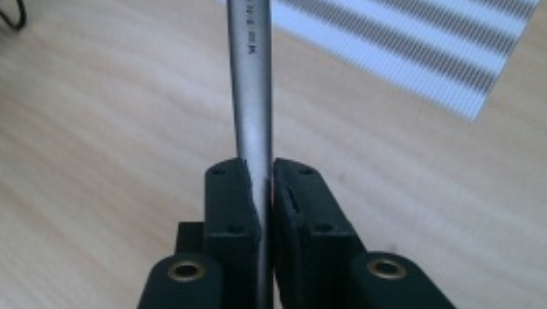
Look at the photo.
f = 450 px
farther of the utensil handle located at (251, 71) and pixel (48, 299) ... Pixel (48, 299).
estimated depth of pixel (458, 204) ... 17.4cm.
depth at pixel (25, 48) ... 19.9cm.
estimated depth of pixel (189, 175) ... 17.5cm.
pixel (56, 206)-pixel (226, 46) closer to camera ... Pixel (56, 206).
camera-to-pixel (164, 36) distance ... 20.4cm.
